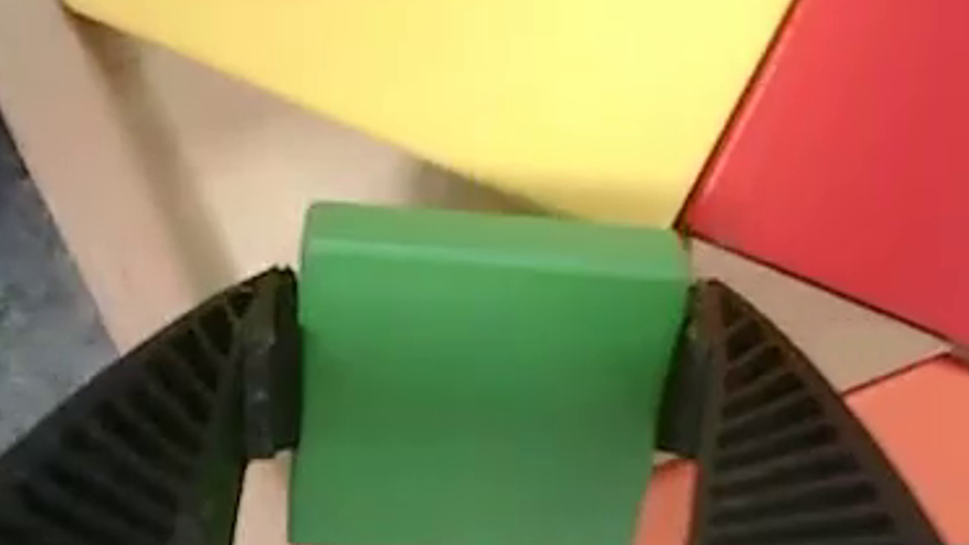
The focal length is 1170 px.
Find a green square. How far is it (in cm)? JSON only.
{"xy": [485, 353], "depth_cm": 11.3}
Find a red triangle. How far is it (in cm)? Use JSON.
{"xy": [920, 157], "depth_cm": 12.7}
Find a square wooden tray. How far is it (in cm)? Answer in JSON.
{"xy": [178, 176], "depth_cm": 13.0}
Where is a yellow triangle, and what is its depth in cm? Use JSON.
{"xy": [543, 1], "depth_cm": 12.0}
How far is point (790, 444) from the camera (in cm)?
9.7
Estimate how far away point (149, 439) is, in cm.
9.8
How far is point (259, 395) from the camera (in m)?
0.108
